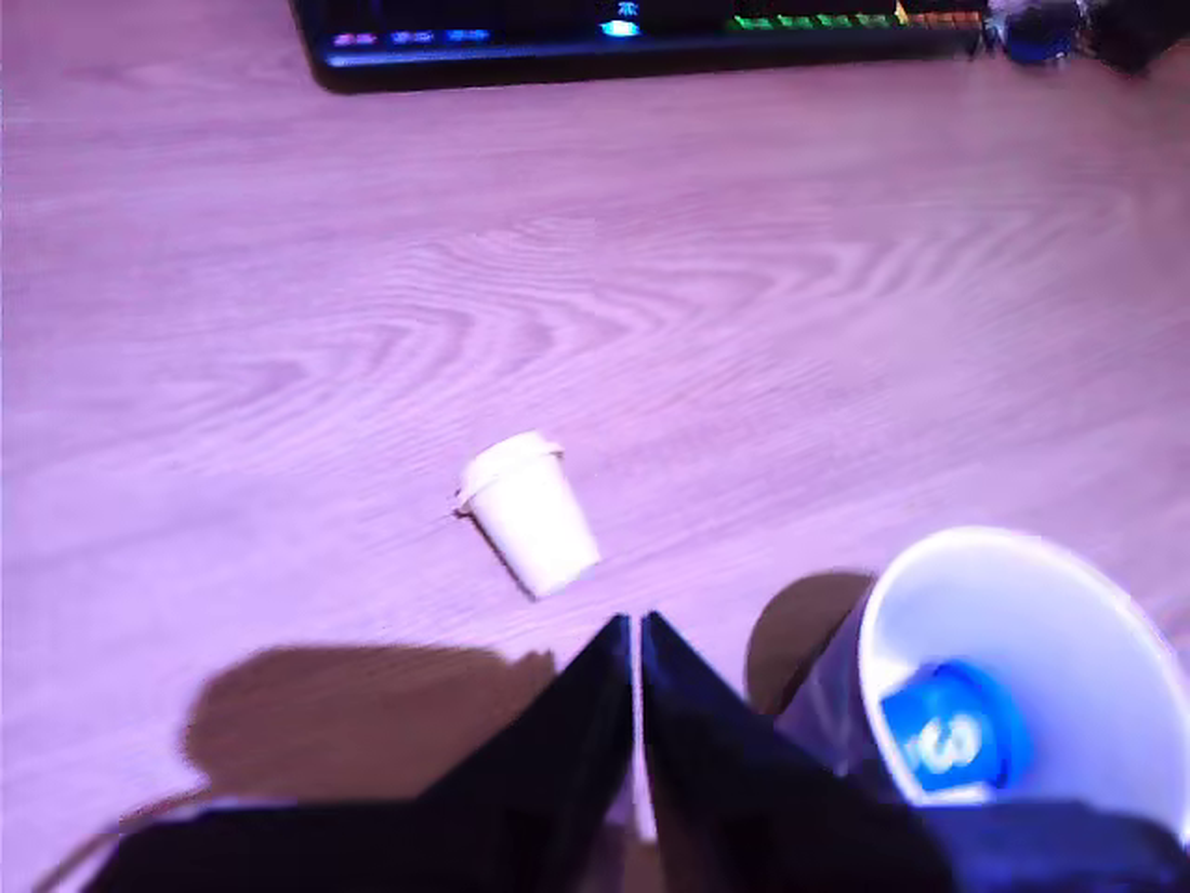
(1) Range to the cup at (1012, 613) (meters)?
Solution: Approximately 0.226 m.
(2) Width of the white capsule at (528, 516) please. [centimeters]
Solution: About 3.0 cm across.
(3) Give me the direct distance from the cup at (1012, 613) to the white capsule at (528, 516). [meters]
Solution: 0.135 m or so.
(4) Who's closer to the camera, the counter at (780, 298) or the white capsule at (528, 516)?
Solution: It's the white capsule.
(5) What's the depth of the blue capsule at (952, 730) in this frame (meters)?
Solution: It's 0.226 m away.
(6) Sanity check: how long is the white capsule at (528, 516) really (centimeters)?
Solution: Best guess, 4.8 cm.
